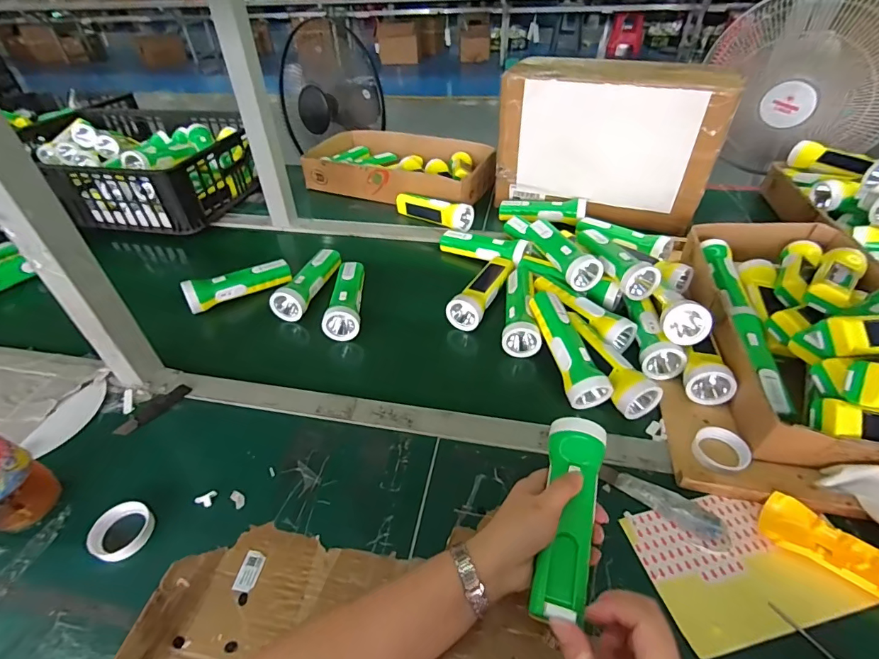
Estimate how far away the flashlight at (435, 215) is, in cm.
89.3
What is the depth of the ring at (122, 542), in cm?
44.1
